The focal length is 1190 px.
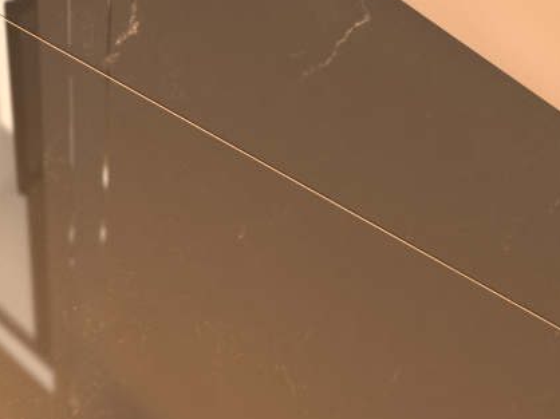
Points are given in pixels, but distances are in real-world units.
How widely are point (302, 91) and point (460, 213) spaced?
0.34 metres

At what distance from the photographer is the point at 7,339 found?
1671mm

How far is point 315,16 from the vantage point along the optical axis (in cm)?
215

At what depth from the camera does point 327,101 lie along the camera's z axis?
203cm

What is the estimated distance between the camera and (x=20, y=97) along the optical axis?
194cm

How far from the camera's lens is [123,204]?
6.04 feet

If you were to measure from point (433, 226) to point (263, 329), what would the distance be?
35 cm

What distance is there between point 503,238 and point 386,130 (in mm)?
272

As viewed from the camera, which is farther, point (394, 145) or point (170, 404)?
point (394, 145)

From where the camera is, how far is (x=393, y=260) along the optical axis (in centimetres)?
185

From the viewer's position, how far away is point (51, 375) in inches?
64.8

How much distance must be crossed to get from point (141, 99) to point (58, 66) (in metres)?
0.15

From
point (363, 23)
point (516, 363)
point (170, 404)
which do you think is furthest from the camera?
point (363, 23)

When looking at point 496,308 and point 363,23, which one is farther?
point 363,23

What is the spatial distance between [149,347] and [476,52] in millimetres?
847

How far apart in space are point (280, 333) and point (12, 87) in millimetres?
619

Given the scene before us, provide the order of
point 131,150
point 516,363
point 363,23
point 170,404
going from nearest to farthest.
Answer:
point 170,404 → point 516,363 → point 131,150 → point 363,23

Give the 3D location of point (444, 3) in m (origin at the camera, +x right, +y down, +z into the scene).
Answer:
(0.29, -0.36, 2.14)

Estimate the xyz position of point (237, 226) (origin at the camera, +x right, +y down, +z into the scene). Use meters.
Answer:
(-0.07, 0.03, 1.85)

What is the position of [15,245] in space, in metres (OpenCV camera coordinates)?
(-0.40, 0.05, 1.77)

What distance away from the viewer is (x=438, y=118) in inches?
80.3

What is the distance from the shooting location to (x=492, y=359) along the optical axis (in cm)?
177

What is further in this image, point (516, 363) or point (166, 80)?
point (166, 80)
